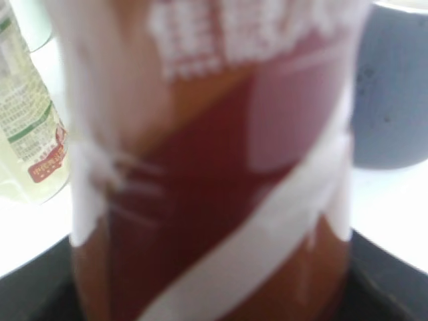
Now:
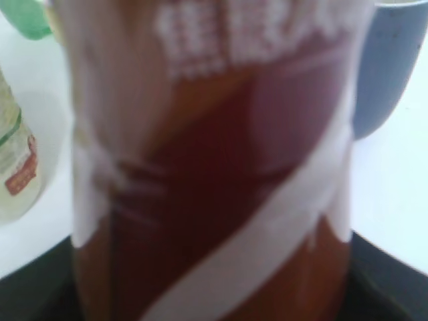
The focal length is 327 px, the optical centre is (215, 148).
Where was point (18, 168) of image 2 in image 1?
[42, 158]
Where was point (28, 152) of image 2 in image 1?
[54, 144]
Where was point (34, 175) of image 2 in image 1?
[59, 166]
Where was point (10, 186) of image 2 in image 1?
[33, 174]
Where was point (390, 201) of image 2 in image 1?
out of view
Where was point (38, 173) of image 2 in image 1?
[65, 164]
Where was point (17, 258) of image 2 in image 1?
[30, 242]
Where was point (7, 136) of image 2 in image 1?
[32, 126]
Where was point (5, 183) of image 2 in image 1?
[28, 170]
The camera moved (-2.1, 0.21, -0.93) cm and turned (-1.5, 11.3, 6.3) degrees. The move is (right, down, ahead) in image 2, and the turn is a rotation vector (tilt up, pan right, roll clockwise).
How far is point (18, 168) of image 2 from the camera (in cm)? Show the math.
In image 1: (42, 158)
Lens distortion: small
Without the rotation = (42, 158) rotated by (1.5, -11.3, -6.3) degrees = (-49, 176)
Shift in x = -49 - 18 = -67 px
Pixels from centre = -49 - 215 = -264 px
Depth = (focal length · move right - pixels from centre · move ahead) / shift = (327 · (-2.1) - (-264) · (-0.93)) / (-67) = (-686.7 - 245.52) / (-67) = -932.22 / (-67) = 13.9 cm
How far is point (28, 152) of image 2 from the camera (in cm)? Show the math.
In image 1: (54, 144)
Lens distortion: small
Without the rotation = (54, 144) rotated by (1.5, -11.3, -6.3) degrees = (-36, 158)
Shift in x = -36 - 28 = -64 px
Pixels from centre = -36 - 215 = -251 px
Depth = (focal length · move right - pixels from centre · move ahead) / shift = (327 · (-2.1) - (-251) · (-0.93)) / (-64) = (-686.7 - 233.43) / (-64) = -920.13 / (-64) = 14.4 cm
